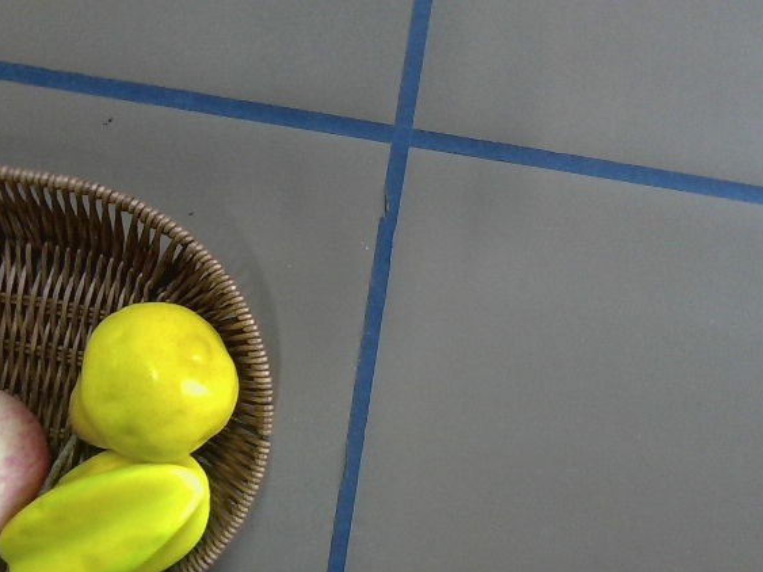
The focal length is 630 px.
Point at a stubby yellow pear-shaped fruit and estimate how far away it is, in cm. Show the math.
Pixel: (157, 386)
Endpoints: (83, 360), (235, 405)
Apparent span = √((235 − 83)² + (405 − 360)²) = 159 px
Physical span ≈ 7.2 cm
Distance from the camera = focal length × physical span ÷ apparent span = 630 × 7.2 ÷ 159 = 28.5 cm
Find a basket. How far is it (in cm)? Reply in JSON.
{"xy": [37, 254], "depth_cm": 33.2}
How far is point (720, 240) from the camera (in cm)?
36.6
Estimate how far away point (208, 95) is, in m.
0.34
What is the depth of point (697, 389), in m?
0.38
